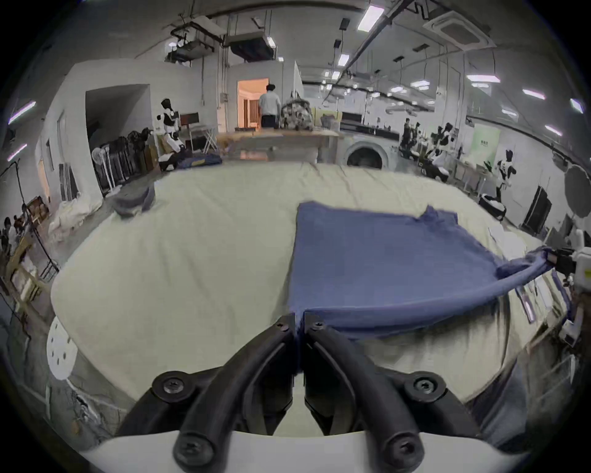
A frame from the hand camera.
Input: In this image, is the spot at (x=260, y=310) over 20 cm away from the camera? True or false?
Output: True
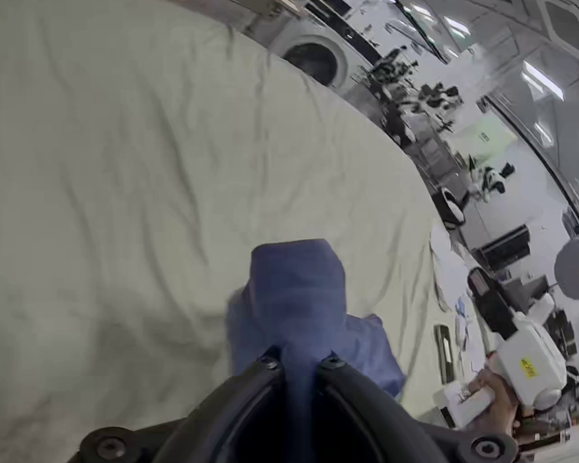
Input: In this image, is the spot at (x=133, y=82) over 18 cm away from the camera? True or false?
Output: True
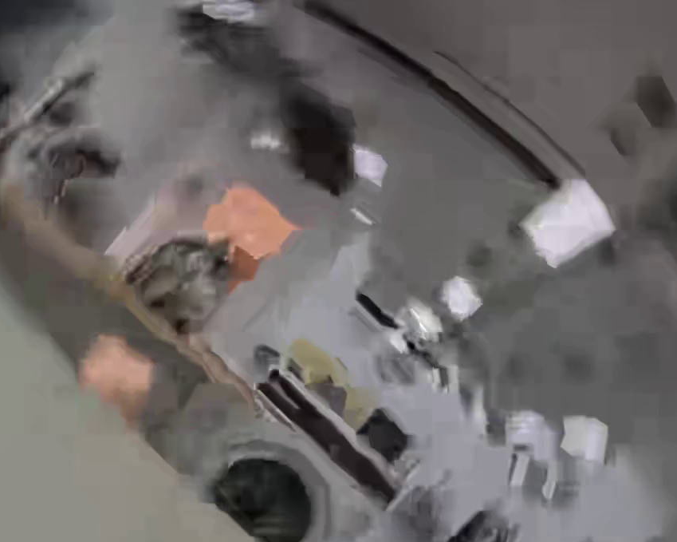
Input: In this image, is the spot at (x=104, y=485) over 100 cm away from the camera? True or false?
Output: False
